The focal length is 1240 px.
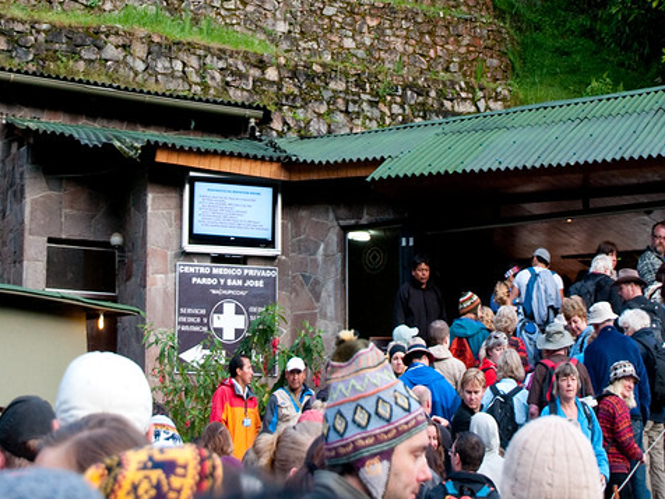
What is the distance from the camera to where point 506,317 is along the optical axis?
11.4 metres

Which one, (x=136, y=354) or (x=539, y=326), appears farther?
(x=136, y=354)

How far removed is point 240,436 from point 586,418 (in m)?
3.77

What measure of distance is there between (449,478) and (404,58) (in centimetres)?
1795

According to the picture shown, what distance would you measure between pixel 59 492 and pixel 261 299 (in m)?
13.6

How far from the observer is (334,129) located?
68.3 ft

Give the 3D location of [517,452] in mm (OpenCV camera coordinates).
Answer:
(587, 642, 3904)

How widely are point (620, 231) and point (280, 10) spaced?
924 cm

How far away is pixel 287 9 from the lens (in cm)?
2322

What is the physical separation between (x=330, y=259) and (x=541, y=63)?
1204 cm

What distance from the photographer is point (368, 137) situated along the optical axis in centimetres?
1706

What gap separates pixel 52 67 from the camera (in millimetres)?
19288

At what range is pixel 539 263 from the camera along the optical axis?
41.7ft

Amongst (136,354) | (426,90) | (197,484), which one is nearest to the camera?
(197,484)

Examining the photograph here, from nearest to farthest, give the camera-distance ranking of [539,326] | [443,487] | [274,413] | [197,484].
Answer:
[197,484] → [443,487] → [274,413] → [539,326]

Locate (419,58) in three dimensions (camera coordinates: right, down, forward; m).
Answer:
(1.69, -3.69, 23.87)

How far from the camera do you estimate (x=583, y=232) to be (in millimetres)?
16513

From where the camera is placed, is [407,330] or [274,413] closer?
[274,413]

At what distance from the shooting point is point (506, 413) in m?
9.14

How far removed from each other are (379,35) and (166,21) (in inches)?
176

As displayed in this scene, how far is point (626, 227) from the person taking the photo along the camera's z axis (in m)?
16.2

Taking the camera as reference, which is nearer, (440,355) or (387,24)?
(440,355)

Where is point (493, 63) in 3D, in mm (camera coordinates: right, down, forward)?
(3268, -3764, 24993)
